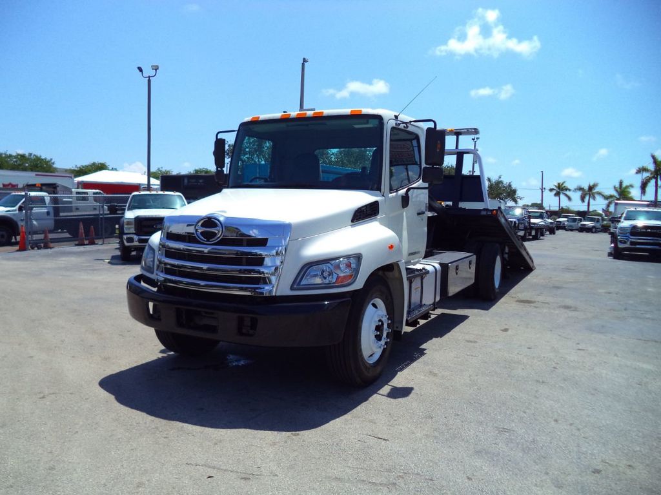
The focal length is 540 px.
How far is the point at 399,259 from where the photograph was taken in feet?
17.2

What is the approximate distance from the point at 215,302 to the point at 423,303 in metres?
2.77

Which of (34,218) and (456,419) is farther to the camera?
(34,218)

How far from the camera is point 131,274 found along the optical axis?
1208cm

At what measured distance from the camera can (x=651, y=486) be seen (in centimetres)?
328

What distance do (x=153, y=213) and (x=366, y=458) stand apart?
1251cm

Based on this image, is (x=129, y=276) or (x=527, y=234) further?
(x=527, y=234)

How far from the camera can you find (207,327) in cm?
441

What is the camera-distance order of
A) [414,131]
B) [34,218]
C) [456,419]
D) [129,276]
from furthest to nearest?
[34,218] > [129,276] > [414,131] > [456,419]

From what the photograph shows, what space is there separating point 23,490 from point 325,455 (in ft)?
5.87

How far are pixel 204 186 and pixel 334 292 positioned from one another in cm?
2239

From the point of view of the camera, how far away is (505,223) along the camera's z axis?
9664 millimetres

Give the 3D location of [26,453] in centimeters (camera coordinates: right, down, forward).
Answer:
(-198, 134, 351)

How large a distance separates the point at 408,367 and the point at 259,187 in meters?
2.44

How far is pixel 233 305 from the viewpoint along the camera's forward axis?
4207mm

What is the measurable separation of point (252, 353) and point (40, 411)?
2.25 meters

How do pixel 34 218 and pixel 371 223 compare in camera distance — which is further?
pixel 34 218

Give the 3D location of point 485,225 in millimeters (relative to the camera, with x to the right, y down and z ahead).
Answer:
(2718, -380, 9469)

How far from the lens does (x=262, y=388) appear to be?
15.9ft

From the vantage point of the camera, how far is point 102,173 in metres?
45.9

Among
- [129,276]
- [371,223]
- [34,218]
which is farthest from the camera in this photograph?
[34,218]

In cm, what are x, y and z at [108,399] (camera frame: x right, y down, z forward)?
(-186, 127, 452)

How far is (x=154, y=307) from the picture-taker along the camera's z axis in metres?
4.69
